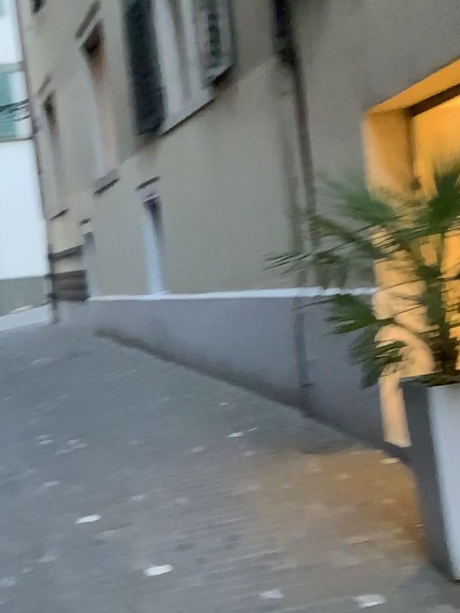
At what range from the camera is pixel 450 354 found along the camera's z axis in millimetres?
3736

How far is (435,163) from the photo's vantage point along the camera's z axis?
13.1 feet

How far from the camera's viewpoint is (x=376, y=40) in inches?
187

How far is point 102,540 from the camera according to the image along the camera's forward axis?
15.0 feet

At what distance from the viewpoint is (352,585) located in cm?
377
